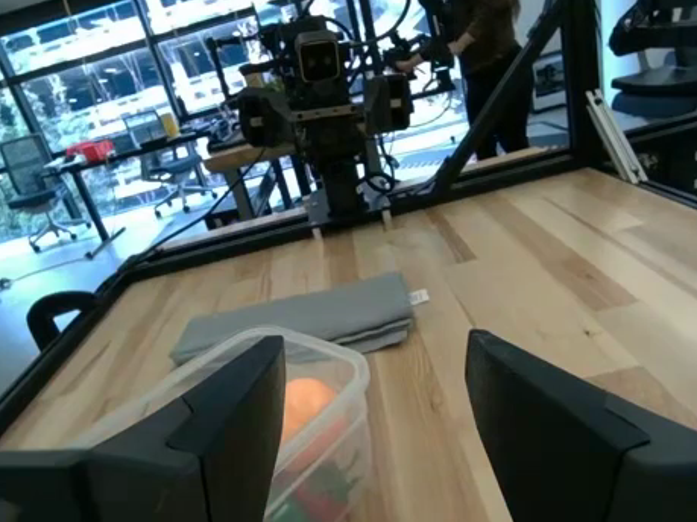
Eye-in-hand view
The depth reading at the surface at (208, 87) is 3.804 meters.
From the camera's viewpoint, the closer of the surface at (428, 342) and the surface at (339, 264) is the surface at (428, 342).
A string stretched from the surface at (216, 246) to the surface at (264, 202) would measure 1.586 meters.
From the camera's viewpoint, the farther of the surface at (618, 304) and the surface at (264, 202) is the surface at (264, 202).
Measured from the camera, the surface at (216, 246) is 0.791 meters away.
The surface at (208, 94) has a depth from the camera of 3.818 meters.
